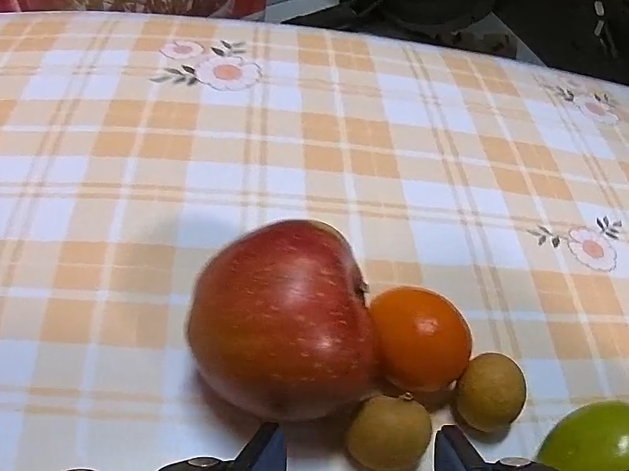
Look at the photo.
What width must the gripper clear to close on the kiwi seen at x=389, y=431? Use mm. 26mm
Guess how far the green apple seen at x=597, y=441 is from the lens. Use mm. 164mm
